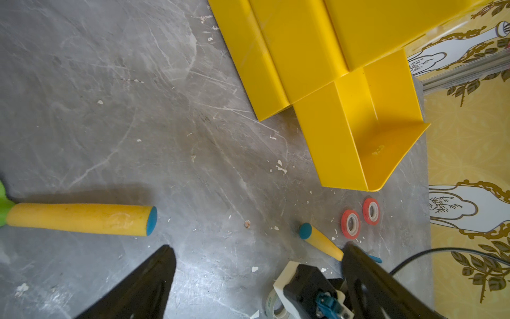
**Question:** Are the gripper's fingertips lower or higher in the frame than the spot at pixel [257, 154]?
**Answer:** In the frame, the gripper's fingertips appear lower than the spot at pixel [257, 154].

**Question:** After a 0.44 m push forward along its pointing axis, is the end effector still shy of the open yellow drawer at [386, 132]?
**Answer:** no

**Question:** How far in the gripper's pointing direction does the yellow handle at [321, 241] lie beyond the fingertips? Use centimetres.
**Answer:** The yellow handle at [321, 241] is 13.7 cm ahead.

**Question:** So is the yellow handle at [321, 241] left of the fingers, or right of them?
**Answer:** The answer is right.

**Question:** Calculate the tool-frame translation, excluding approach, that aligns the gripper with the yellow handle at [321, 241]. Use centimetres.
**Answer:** Aligning the claw with the yellow handle at [321, 241] in the tool frame takes 10.7 cm right and 16.2 cm down.

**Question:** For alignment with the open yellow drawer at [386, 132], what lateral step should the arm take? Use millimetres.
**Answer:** 214 mm right to line up with the open yellow drawer at [386, 132].

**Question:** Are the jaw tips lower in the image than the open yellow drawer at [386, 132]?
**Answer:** Yes.

